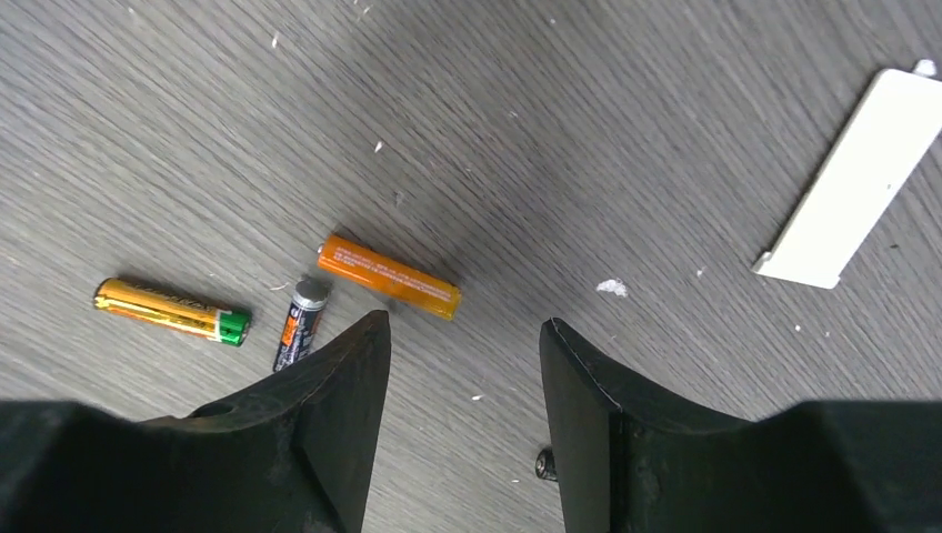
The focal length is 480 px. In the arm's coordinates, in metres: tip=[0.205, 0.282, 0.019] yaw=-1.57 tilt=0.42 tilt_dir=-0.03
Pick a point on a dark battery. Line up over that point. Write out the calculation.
Dark battery: pixel (300, 322)
Going straight down, the gripper lands at: (464, 310)
Offset right in the image ≈ -0.050 m
Offset up in the image ≈ 0.001 m
Image right, in the arm's axes = (cos(yaw), sin(yaw)) = (cos(-1.57), sin(-1.57)) = (0.001, -1.000)
Image up, in the arm's axes = (-sin(yaw), cos(yaw)) = (1.000, 0.001)
Move = offset right · image right + offset up · image up = -0.050 · (0.001, -1.000) + 0.001 · (1.000, 0.001) = (0.001, 0.050) m
Target = tip + move = (0.205, 0.282) + (0.001, 0.050) = (0.206, 0.332) m
Distance to move = √(0.001² + 0.050²) = 0.050 m
Lined up before moving (within 0.02 m)? 0.050 ≥ 0.02, so no
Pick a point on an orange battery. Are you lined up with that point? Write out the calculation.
Orange battery: pixel (390, 277)
Going straight down, the gripper lands at: (464, 310)
Offset right in the image ≈ -0.021 m
Offset up in the image ≈ 0.017 m
Image right, in the arm's axes = (cos(yaw), sin(yaw)) = (cos(-1.57), sin(-1.57)) = (0.001, -1.000)
Image up, in the arm's axes = (-sin(yaw), cos(yaw)) = (1.000, 0.001)
Move = offset right · image right + offset up · image up = -0.021 · (0.001, -1.000) + 0.017 · (1.000, 0.001) = (0.017, 0.021) m
Target = tip + move = (0.205, 0.282) + (0.017, 0.021) = (0.222, 0.303) m
Distance to move = √(0.017² + 0.021²) = 0.027 m
Lined up (within 0.02 m)? 0.027 ≥ 0.02, so no
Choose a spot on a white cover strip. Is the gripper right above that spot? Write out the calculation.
White cover strip: pixel (853, 183)
Going straight down, the gripper lands at: (464, 310)
Offset right in the image ≈ 0.111 m
Offset up in the image ≈ 0.044 m
Image right, in the arm's axes = (cos(yaw), sin(yaw)) = (cos(-1.57), sin(-1.57)) = (0.001, -1.000)
Image up, in the arm's axes = (-sin(yaw), cos(yaw)) = (1.000, 0.001)
Move = offset right · image right + offset up · image up = 0.111 · (0.001, -1.000) + 0.044 · (1.000, 0.001) = (0.044, -0.111) m
Target = tip + move = (0.205, 0.282) + (0.044, -0.111) = (0.249, 0.171) m
Distance to move = √(0.044² + (-0.111)²) = 0.119 m
Lined up (within 0.02 m)? 0.119 ≥ 0.02, so no
